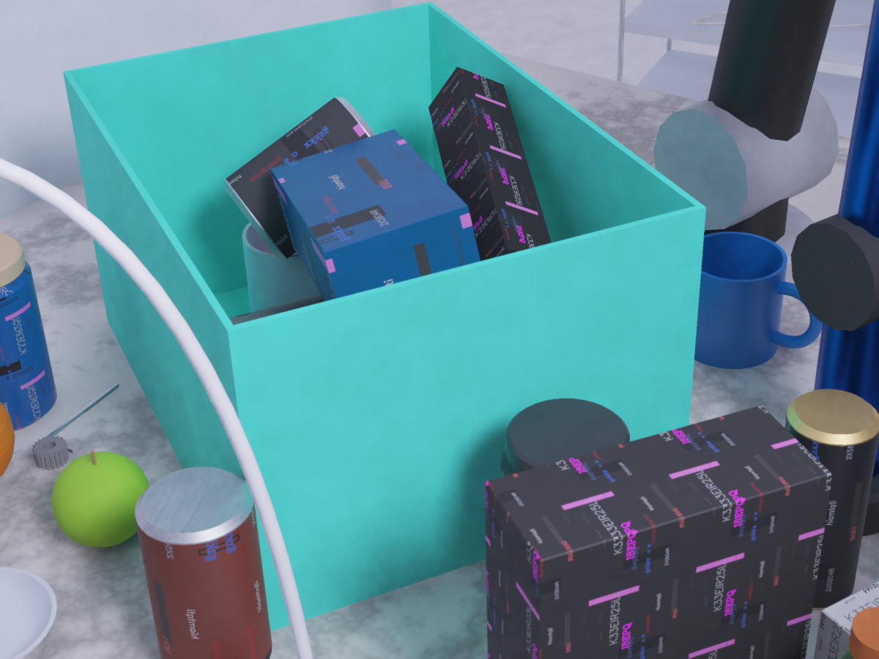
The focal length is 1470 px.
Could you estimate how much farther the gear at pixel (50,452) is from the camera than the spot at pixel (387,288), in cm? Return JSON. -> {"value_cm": 22.4}
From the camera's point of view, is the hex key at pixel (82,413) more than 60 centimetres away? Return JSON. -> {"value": true}
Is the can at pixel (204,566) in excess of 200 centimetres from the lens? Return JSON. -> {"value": false}
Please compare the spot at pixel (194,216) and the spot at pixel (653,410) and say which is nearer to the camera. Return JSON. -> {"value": "spot at pixel (653,410)"}
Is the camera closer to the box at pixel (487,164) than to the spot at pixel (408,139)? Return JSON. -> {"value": true}
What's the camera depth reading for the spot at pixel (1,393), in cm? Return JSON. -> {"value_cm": 105.5}
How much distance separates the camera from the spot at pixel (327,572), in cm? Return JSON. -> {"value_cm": 89.5}
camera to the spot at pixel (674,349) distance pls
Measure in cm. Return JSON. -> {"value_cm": 92.7}
